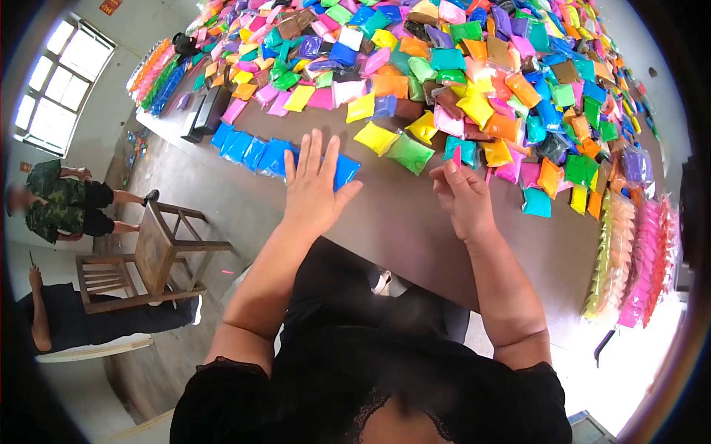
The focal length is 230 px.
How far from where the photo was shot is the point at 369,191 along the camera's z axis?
0.386 meters

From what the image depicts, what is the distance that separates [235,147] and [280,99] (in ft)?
0.469

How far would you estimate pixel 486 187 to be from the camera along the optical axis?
0.271 m

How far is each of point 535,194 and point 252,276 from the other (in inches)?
19.16

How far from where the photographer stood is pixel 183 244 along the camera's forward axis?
830 millimetres

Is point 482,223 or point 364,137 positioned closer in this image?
point 482,223

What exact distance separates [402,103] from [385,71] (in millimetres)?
81

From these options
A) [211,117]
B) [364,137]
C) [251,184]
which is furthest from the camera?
[251,184]

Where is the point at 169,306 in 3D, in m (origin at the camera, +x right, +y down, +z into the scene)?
(-1.257, 0.628, 1.089)

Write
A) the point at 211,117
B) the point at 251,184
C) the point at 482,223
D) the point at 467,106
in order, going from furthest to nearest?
the point at 251,184 → the point at 211,117 → the point at 467,106 → the point at 482,223

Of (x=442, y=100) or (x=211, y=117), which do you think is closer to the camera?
(x=442, y=100)

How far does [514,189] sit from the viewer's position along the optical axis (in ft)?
1.081

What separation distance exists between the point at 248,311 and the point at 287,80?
0.443 metres

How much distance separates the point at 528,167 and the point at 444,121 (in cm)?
18.1

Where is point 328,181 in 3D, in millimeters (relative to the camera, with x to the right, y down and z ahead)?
(-36, -50, 338)

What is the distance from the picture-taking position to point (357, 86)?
38.4 cm

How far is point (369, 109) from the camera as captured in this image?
0.361m

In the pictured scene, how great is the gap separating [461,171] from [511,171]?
126 mm

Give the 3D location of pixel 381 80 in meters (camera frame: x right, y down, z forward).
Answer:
(0.053, -0.242, 0.358)

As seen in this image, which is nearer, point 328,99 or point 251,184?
point 328,99

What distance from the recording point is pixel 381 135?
1.206 ft

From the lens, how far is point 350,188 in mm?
334

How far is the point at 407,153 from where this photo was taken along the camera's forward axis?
0.354m
